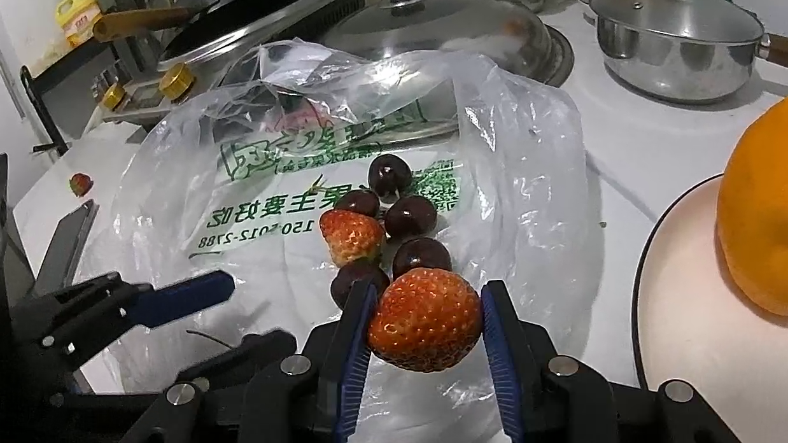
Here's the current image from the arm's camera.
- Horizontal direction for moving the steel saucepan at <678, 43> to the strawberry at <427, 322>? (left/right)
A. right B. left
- B
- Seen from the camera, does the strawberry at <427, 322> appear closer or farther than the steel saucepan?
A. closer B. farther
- A
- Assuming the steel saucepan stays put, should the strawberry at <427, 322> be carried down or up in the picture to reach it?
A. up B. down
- A
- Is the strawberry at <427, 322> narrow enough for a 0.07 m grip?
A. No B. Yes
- B
